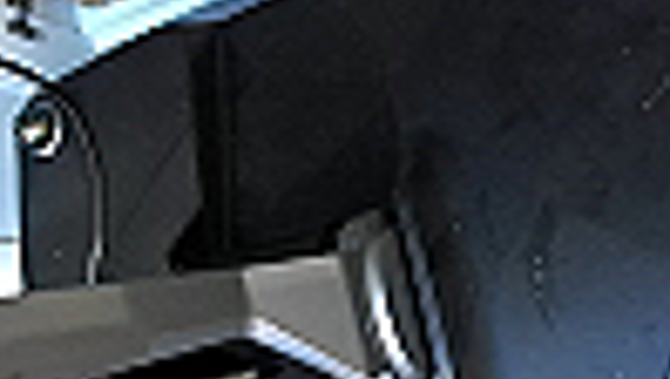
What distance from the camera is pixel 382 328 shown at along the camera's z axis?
34.1 cm

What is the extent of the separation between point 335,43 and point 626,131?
0.883 ft

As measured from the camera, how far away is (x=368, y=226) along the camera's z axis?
0.376 metres

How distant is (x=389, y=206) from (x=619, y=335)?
19.7 cm

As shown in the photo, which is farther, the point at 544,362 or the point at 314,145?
the point at 314,145

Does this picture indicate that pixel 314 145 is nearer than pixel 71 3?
Yes

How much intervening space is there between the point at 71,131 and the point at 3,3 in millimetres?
286

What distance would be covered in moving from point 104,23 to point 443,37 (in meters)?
0.599

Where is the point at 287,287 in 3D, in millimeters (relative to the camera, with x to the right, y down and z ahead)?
(-23, 49, 300)

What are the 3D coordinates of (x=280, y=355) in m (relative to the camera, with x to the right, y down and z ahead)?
(-0.027, 0.083, 0.298)

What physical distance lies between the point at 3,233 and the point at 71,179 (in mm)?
162

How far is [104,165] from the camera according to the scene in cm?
59.3

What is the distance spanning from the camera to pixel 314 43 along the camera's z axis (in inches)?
21.66

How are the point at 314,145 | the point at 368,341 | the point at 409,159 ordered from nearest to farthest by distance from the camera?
the point at 368,341, the point at 409,159, the point at 314,145

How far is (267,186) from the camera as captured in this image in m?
0.532

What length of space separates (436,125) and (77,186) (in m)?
0.365

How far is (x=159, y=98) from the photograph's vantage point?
1.889 feet

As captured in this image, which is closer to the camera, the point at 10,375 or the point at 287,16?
the point at 10,375

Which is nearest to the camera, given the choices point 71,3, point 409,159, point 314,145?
point 409,159

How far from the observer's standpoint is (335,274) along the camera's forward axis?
33.1 centimetres

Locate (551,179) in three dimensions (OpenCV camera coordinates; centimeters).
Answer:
(14.7, -0.7, 38.7)

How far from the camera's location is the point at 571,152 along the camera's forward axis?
1.261 feet

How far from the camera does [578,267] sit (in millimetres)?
368
